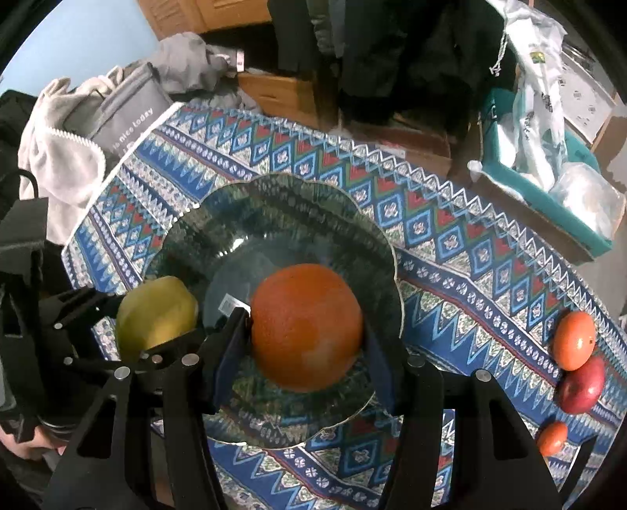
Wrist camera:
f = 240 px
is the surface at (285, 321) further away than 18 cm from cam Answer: no
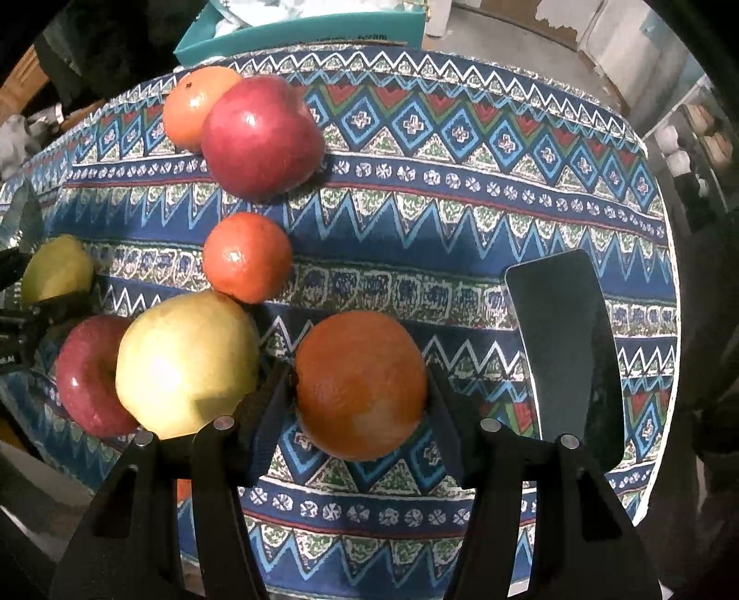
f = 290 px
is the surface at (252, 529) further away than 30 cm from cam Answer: no
